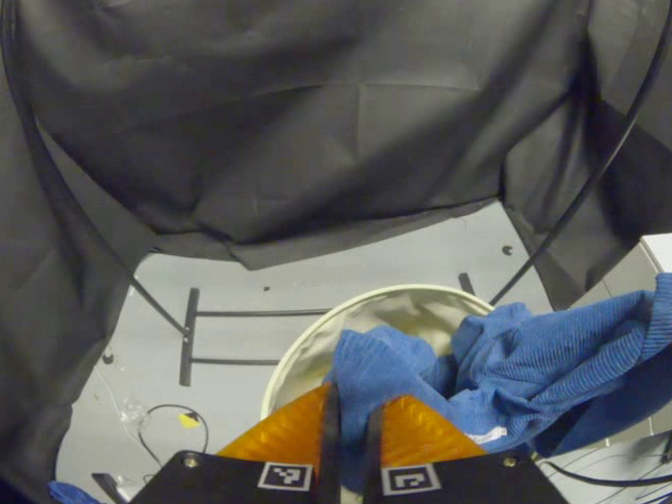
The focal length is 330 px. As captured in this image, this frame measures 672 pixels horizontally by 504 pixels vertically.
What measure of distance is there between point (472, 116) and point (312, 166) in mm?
479

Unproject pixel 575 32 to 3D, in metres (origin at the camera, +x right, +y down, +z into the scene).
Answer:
(0.730, -0.744, 0.570)

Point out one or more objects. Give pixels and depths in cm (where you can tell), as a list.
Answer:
- laundry hamper (318, 338)
- grey floor (236, 338): 83.9 cm
- small blue scrap (77, 499)

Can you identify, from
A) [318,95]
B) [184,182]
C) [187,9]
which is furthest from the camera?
[184,182]

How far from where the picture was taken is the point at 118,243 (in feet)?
2.783

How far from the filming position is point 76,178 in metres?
0.660

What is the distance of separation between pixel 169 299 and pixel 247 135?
59.5 centimetres

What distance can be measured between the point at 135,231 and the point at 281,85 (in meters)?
0.677

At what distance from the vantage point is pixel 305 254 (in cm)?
97.8

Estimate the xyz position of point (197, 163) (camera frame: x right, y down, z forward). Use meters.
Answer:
(-0.366, -0.252, 0.771)

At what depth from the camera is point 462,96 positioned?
72.1 centimetres

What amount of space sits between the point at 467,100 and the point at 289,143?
0.493 metres

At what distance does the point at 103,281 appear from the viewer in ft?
2.613

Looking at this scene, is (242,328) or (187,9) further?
(242,328)

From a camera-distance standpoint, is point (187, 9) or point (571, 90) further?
point (571, 90)

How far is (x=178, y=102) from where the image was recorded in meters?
0.622

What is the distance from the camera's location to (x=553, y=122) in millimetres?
877

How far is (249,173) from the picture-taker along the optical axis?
2.707 ft
